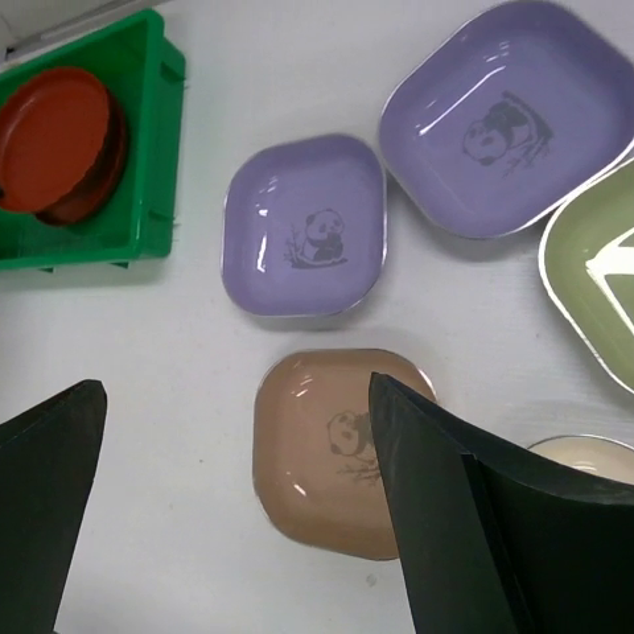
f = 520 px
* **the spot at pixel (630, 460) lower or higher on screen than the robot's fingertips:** lower
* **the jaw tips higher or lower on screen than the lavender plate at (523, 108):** lower
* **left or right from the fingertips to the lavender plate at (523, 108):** right
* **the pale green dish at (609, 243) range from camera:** 12.7 inches
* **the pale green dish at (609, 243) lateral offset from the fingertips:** right by 9.0 inches
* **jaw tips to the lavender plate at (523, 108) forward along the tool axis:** 10.4 inches
